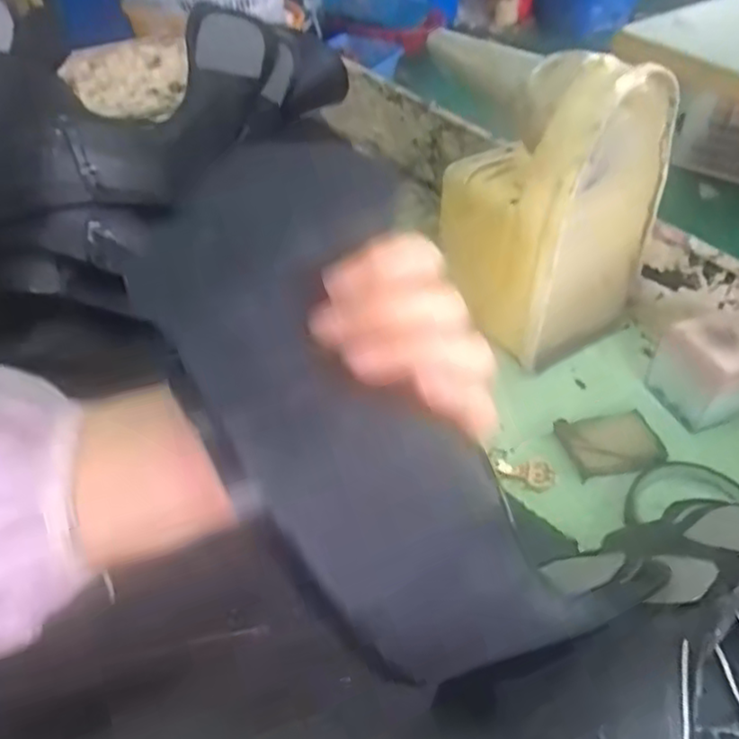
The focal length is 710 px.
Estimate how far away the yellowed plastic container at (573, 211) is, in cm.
50.3
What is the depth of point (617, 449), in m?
0.463
